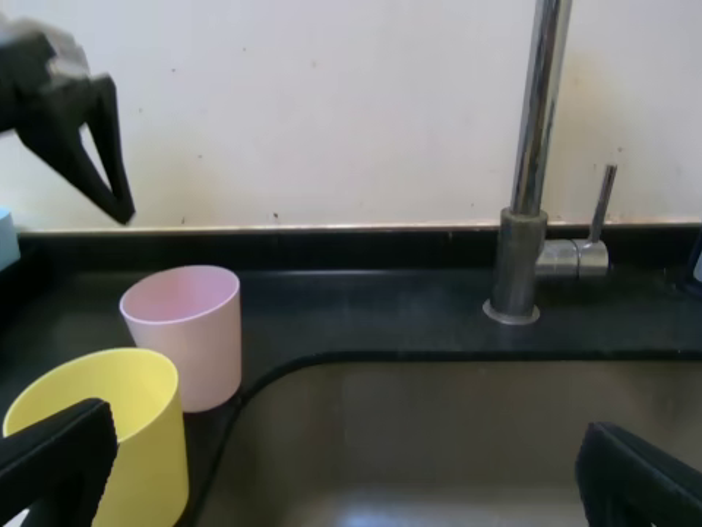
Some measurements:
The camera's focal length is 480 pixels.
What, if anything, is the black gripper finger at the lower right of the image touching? The finger at the lower right does not appear to be touching anything.
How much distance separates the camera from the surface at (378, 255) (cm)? Around 49.9 centimeters.
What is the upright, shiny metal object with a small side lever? It is a faucet.
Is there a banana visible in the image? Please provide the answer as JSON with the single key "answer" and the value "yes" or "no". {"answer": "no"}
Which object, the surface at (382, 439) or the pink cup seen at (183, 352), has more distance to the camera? The more distant is the surface at (382, 439).
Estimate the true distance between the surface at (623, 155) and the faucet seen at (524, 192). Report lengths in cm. Best guess: 16.1 centimeters.
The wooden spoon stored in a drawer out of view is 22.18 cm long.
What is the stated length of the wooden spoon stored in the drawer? The stated length of the wooden spoon is 22.18 cm.
